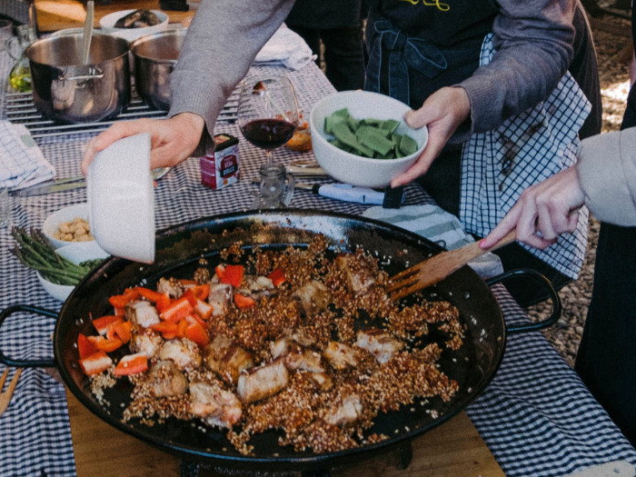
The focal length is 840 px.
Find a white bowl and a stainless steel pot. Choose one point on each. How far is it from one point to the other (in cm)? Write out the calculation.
White bowl: pixel (124, 198), depth ≈ 91.0 cm
Stainless steel pot: pixel (77, 78), depth ≈ 156.8 cm
Difference across the image ≈ 32.6 cm
Depth difference = 156.8 - 91.0 = 65.8 cm
Total distance = √(difference across the image² + depth difference²) = √(32.6² + 65.8²) = 73.4 cm
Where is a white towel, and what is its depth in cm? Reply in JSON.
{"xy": [437, 231], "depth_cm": 134.2}
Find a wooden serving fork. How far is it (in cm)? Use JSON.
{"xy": [437, 268], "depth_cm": 106.5}
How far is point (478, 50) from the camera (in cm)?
142.0
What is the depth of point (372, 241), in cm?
119.6
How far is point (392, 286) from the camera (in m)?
1.118
